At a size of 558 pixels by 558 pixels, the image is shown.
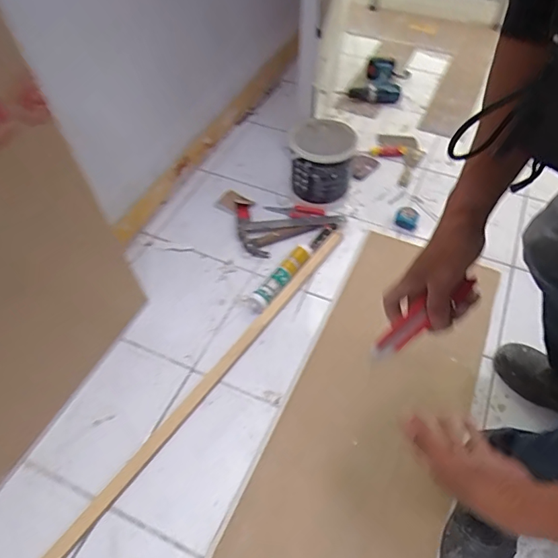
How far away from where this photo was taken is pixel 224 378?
100.9 cm

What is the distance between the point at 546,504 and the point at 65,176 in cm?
80.9

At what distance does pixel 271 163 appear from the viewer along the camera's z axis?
1.302 metres

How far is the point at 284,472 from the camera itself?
2.905 ft

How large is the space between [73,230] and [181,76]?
0.377 meters

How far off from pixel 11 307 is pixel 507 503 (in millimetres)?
873

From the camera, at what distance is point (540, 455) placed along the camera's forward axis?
24.94 inches

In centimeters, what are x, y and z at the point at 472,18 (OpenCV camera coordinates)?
(80.2, -108.0, 192.8)

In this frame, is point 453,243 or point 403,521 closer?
point 453,243

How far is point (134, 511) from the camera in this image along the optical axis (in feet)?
2.744

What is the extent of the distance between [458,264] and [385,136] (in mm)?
1151

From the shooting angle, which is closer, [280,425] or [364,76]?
[280,425]

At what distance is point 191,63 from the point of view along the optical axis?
3.064ft

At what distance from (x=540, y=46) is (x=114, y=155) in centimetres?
73.8

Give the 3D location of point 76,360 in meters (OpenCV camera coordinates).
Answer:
(-0.488, 0.197, 1.122)

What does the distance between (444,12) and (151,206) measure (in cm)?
156.9

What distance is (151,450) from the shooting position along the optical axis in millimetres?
904

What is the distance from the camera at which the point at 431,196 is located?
54.73 inches

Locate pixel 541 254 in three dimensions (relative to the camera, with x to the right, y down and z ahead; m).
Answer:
(0.382, -0.036, 0.677)

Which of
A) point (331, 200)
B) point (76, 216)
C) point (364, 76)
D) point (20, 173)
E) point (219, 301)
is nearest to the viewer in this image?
point (20, 173)

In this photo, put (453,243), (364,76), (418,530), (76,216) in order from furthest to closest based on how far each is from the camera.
(364,76) > (76,216) > (418,530) > (453,243)

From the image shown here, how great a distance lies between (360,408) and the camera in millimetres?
971
